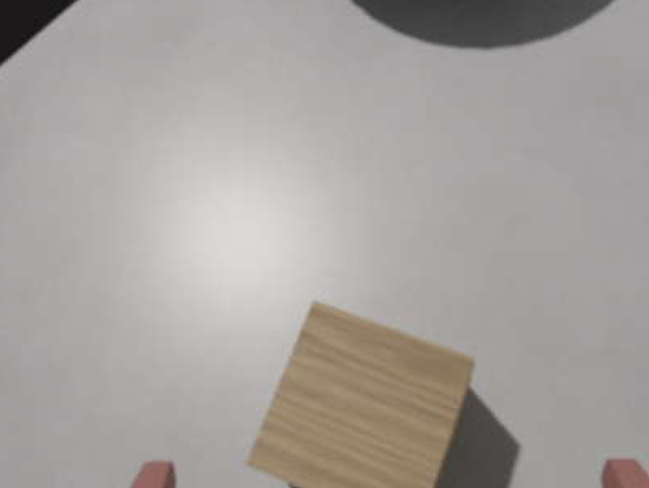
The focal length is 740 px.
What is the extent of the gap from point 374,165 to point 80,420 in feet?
0.483

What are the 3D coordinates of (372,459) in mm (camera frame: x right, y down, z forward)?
(13, 60, 210)

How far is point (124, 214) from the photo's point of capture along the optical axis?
30.5 centimetres

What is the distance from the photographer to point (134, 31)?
1.102 feet

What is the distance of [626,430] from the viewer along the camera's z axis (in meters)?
0.251

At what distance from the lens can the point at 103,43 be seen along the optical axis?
1.103 feet

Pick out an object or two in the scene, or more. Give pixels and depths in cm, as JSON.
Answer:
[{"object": "block", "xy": [364, 417], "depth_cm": 21.4}]

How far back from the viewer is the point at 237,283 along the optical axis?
28.8cm

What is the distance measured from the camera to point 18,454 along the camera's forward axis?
0.278 meters

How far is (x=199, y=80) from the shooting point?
32.2 cm

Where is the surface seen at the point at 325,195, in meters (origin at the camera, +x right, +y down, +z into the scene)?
(0.000, -0.020, 0.295)

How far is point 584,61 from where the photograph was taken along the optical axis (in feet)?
0.980
